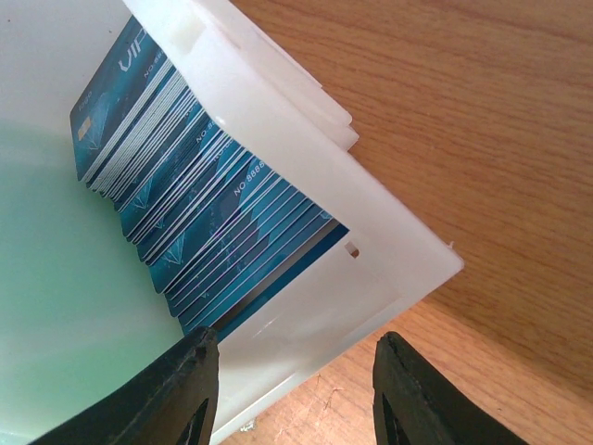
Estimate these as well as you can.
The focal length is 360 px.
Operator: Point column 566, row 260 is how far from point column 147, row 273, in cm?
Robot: 14.4 centimeters
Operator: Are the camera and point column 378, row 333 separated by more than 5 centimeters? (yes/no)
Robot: Yes
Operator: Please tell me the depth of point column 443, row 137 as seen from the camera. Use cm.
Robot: 11.1 centimeters
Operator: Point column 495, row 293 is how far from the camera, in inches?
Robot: 4.1 inches
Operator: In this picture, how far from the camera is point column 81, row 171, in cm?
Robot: 16.4 centimeters
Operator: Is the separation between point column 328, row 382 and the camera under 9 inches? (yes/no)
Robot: Yes
